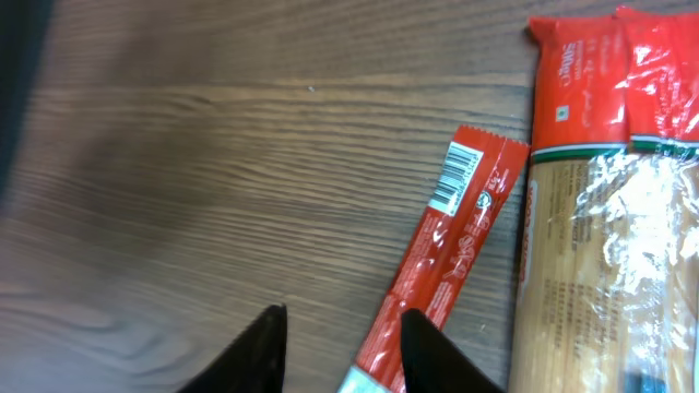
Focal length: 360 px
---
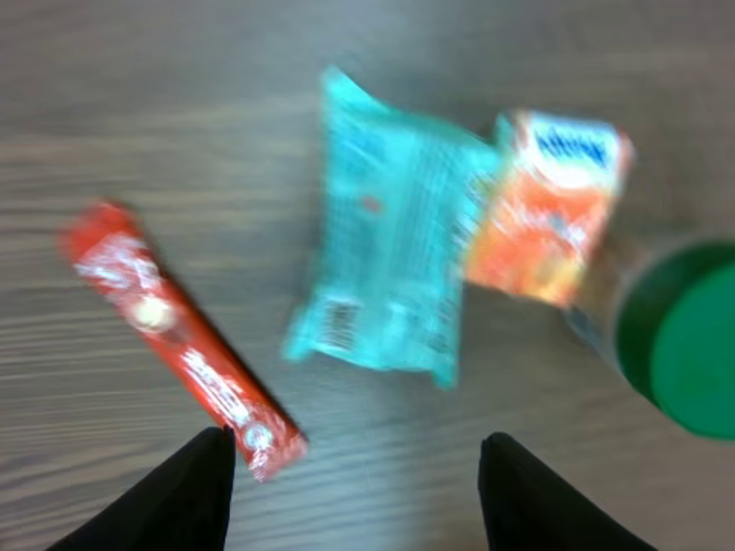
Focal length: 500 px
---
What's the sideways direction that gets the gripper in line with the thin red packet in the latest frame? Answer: left
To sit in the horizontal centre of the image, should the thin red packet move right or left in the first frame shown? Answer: left
